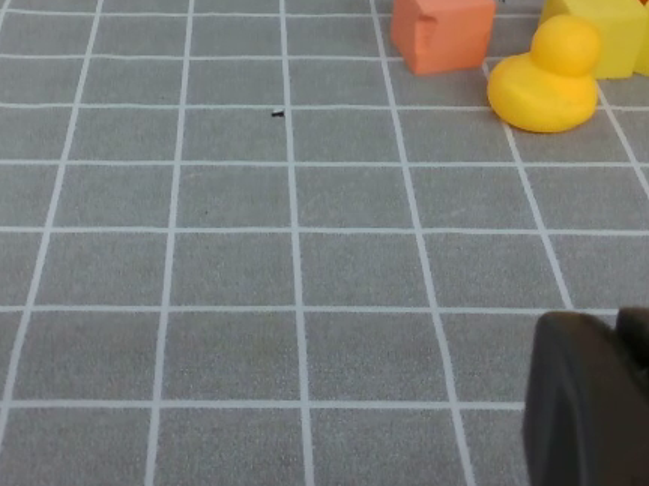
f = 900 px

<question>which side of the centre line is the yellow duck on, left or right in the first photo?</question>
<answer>Right.</answer>
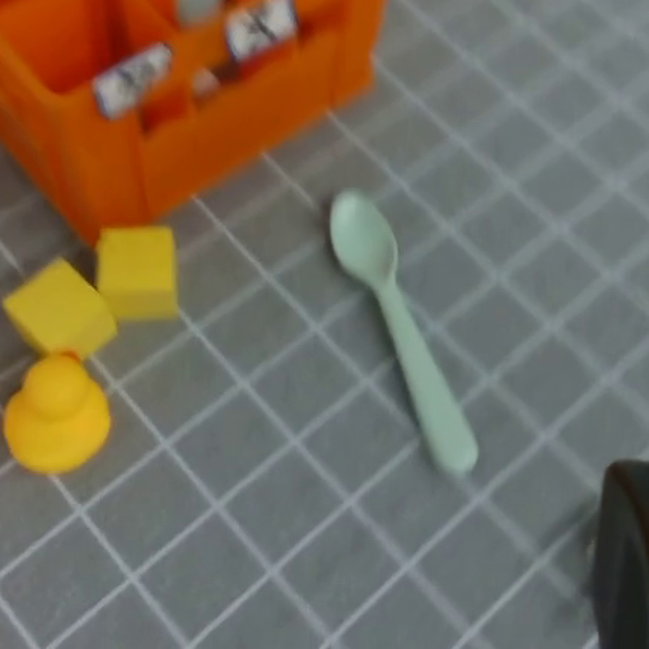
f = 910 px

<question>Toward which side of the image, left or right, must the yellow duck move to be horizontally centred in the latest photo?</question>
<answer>Right.</answer>
